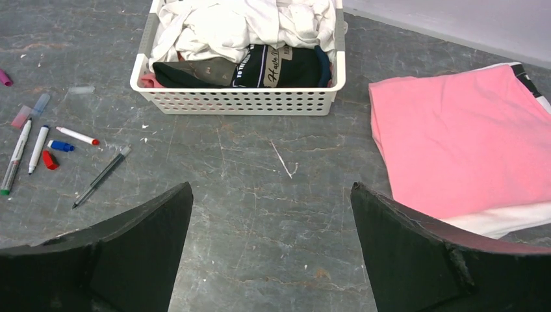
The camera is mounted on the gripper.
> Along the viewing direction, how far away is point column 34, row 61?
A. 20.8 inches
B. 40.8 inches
A
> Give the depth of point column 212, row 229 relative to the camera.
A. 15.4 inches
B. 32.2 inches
A
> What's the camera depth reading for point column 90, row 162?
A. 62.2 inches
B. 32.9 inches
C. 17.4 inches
C
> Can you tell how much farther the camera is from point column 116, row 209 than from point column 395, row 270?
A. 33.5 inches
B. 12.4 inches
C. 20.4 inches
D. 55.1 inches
B
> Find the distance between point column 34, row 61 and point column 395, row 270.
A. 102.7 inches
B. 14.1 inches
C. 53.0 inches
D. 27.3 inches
D
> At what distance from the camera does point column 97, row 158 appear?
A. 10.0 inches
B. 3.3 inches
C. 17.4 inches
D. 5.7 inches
C
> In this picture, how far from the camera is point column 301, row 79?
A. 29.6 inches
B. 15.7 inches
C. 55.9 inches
B
